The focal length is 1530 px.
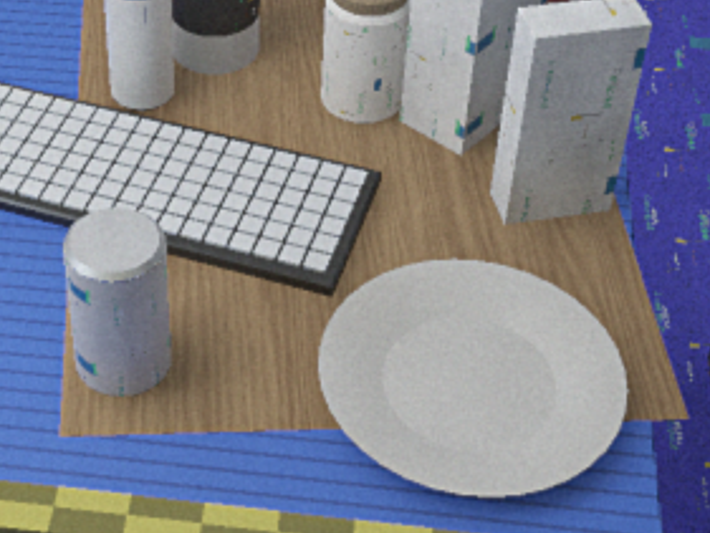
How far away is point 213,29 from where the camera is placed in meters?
1.247

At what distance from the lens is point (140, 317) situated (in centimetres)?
98.2

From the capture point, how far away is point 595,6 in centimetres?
107.4

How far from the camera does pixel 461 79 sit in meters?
1.177

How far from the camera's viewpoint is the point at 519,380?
1065mm

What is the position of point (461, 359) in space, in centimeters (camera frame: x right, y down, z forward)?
(7.2, 6.4, 107.4)

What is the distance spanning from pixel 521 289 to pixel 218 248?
21.9cm

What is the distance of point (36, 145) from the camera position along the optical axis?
118.4cm

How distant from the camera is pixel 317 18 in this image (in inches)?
52.84

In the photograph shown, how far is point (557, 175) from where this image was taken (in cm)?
114.9

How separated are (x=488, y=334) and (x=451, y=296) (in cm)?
3.9

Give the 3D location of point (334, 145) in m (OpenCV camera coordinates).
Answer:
(-0.016, -0.097, 1.227)

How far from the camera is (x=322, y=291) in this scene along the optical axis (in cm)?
110.9

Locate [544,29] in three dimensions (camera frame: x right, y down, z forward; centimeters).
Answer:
(12.9, -16.2, 105.3)

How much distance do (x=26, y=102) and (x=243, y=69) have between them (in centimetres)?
18.9
